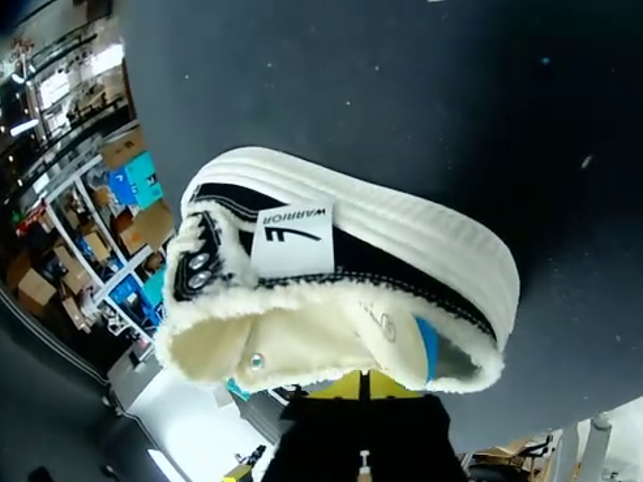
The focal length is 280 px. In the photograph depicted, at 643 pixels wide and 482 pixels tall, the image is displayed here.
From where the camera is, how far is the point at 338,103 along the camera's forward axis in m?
0.12

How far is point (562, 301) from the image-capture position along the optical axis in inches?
3.51

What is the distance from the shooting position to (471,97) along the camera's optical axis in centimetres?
7.8

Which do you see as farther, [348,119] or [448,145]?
[348,119]

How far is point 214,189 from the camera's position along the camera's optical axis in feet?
0.55

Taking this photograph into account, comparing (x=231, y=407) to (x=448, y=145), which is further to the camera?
(x=231, y=407)

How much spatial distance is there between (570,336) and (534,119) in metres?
0.11

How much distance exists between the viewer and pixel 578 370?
3.70 inches

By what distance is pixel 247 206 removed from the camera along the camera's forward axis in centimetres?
14.9

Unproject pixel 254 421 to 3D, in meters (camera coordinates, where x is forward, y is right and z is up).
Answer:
(2.529, -0.821, -1.977)

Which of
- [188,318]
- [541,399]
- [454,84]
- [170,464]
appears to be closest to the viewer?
[454,84]

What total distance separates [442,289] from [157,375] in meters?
4.13

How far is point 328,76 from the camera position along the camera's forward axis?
0.11 m

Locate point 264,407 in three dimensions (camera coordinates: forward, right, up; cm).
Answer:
(261.3, -70.3, -181.8)

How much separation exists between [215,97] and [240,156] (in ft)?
0.21

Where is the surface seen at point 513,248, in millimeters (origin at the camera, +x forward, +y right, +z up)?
(98, 83, -2)

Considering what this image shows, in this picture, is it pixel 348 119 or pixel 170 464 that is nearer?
pixel 348 119

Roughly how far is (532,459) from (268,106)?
2.82m

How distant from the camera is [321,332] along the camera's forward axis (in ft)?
0.47

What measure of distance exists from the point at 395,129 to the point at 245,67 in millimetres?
108

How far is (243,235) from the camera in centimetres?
13.7

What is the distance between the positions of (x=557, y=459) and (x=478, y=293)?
180.2cm

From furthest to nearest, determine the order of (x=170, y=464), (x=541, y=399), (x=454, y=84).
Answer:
(x=170, y=464), (x=541, y=399), (x=454, y=84)
